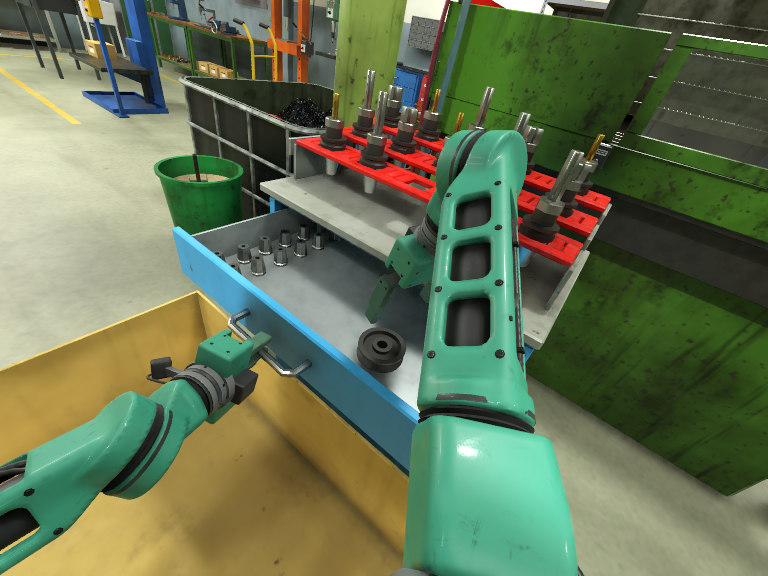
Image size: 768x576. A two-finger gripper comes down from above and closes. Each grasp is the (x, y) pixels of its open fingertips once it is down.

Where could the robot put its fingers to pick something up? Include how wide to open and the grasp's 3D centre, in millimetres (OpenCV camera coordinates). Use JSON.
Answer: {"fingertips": [[266, 260], [295, 263]], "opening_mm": 66, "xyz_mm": [-247, -63, 776]}

